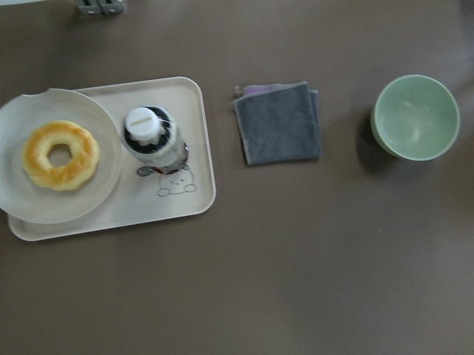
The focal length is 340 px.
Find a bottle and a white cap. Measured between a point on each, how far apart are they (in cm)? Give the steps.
Bottle: at (152, 138), depth ≈ 38.0 cm
White cap: at (142, 122), depth ≈ 37.3 cm
Difference in the image plane ≈ 1.9 cm
Depth difference = 38.0 - 37.3 = 0.7 cm
Total distance = √(difference in the image plane² + depth difference²) = √(1.9² + 0.7²) = 2.0 cm
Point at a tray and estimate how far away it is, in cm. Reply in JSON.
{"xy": [153, 197], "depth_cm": 53.4}
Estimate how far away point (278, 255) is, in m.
0.539
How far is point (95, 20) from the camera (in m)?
0.556
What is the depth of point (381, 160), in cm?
56.4
